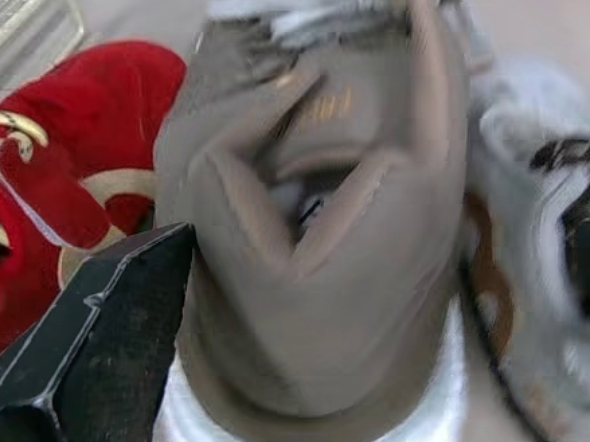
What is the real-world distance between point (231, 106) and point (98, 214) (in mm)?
81

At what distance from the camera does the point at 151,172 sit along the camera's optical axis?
0.686 feet

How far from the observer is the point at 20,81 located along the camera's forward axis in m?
0.27

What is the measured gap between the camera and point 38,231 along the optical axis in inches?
6.40

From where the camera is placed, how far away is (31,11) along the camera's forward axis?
27.0 centimetres

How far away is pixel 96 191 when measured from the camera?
0.20m

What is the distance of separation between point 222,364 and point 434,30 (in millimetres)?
82

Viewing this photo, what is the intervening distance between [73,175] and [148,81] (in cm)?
5.7

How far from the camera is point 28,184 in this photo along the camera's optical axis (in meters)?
0.17

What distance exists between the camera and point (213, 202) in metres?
0.09

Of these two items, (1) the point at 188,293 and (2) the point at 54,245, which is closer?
(1) the point at 188,293

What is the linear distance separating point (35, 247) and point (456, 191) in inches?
4.93

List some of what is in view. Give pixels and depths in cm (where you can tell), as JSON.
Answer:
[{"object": "red shoe", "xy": [7, 198], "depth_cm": 16.2}, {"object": "large grey sneaker", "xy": [316, 128], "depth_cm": 11.9}, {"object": "small pale shoe", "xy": [555, 265]}]

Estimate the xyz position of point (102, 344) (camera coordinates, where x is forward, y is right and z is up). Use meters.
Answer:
(0.069, -0.024, -0.016)

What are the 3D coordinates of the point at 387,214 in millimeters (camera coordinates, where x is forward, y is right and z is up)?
(82, 15, 1)

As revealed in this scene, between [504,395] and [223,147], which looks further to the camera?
[504,395]

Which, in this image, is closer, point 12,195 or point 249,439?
point 249,439

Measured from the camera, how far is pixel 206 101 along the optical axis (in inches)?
5.34
